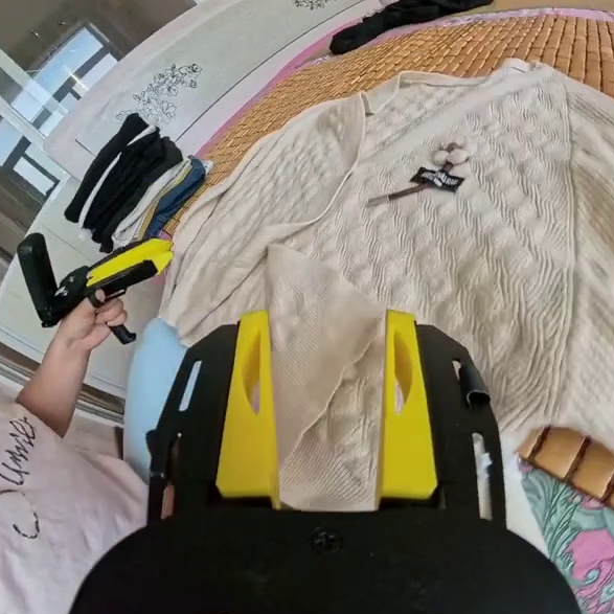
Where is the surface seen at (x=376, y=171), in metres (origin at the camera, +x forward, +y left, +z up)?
(0.318, -0.079, 0.159)

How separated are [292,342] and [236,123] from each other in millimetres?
1086

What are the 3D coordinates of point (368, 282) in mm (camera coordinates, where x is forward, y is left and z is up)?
(246, -52, 20)

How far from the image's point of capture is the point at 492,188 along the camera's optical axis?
217 millimetres

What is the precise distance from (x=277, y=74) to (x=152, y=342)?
1361mm

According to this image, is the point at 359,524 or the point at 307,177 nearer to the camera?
the point at 359,524

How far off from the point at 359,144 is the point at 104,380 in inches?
68.29

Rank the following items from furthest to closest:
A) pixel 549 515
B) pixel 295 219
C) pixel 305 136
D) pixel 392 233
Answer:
pixel 305 136 > pixel 295 219 > pixel 392 233 > pixel 549 515

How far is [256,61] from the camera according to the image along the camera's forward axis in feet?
3.641

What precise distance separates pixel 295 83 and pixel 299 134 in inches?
25.24

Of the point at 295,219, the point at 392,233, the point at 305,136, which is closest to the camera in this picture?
the point at 392,233

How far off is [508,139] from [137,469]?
68.7 cm

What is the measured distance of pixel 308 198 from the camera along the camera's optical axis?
37.3 centimetres

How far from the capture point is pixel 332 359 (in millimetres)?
224

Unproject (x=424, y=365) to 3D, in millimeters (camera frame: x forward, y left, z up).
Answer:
(85, -36, -18)

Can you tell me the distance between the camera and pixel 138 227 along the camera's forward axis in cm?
76.9

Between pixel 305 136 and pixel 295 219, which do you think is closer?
pixel 295 219

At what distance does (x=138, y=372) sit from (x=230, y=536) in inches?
21.83

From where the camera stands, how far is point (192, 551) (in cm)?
4.1

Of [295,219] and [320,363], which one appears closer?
[320,363]

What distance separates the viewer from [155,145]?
0.667 m

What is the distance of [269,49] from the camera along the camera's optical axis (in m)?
1.111

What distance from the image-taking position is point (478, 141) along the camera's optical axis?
0.249m
